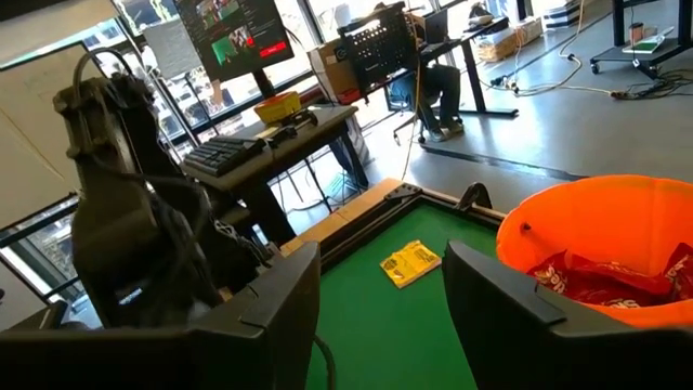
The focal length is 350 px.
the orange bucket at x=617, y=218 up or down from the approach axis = down
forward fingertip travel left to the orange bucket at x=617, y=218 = 23.0 centimeters
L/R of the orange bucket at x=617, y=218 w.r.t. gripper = right
